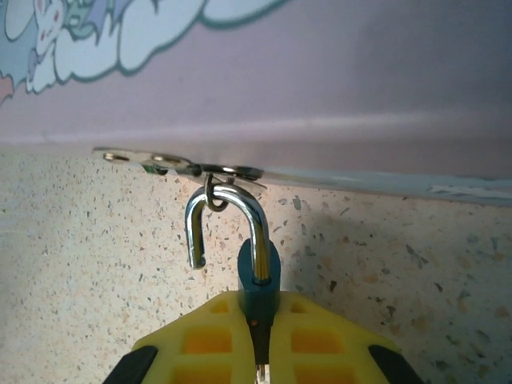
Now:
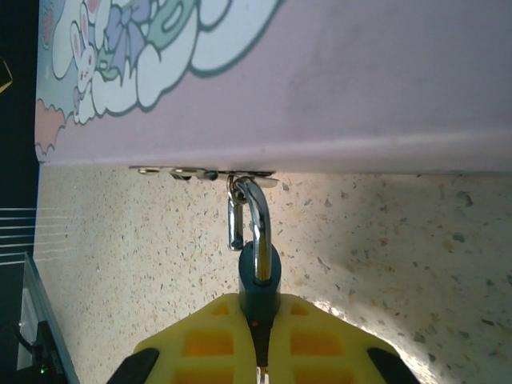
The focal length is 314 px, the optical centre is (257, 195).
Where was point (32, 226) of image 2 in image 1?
out of view
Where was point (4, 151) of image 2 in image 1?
out of view
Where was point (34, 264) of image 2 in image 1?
out of view
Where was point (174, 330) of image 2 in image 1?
on the gripper
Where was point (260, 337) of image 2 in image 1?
on the gripper
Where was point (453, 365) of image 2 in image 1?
out of view
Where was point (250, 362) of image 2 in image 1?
on the gripper
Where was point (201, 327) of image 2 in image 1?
on the gripper
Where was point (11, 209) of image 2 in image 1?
out of view
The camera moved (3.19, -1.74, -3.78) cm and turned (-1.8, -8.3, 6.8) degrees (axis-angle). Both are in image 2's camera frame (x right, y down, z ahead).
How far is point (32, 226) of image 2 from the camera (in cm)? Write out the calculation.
Match in image 1: out of view, so can't triangulate
Depth by eye: about 60.9 cm
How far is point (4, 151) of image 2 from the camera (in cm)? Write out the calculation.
Match in image 1: out of view, so can't triangulate
Depth by eye: about 54.8 cm
